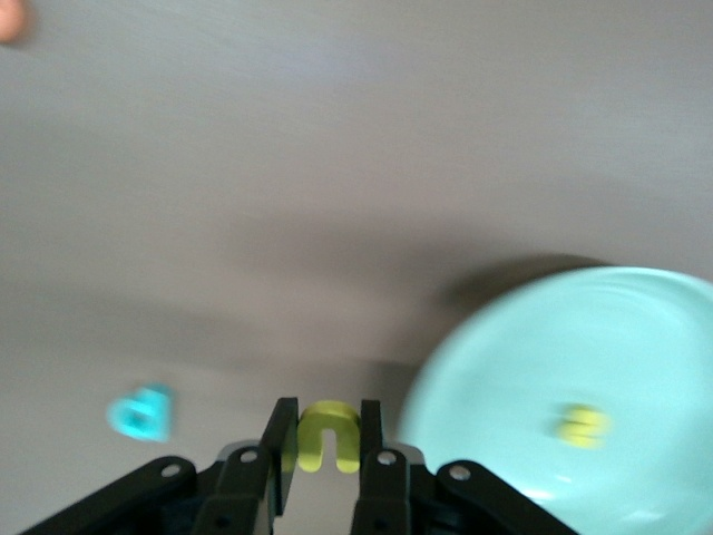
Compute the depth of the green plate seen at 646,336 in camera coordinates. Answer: 231 millimeters.
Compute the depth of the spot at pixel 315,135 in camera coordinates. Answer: 203 millimeters.
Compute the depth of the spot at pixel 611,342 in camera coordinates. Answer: 232 millimeters.
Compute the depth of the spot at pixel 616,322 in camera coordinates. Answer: 227 millimeters.
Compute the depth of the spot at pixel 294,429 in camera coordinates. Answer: 148 millimeters.
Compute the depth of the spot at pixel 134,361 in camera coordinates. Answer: 232 millimeters.
